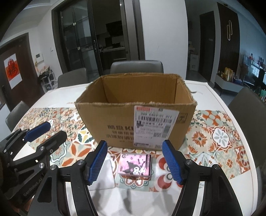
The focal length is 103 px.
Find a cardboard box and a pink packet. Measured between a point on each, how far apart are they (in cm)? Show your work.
Cardboard box: pixel (131, 121), depth ~ 18.4 cm
Pink packet: pixel (135, 166), depth ~ 20.0 cm
Difference in the image plane ~ 9.8 cm
Depth difference = 20.0 - 18.4 = 1.6 cm
Total distance = sqrt(difference in the image plane**2 + depth difference**2) = sqrt(9.8**2 + 1.6**2) = 9.9 cm
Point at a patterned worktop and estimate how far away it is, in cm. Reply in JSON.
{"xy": [216, 138], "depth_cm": 24.5}
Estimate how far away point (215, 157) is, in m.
0.199
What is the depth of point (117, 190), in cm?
18.2
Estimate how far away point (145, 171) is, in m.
0.188
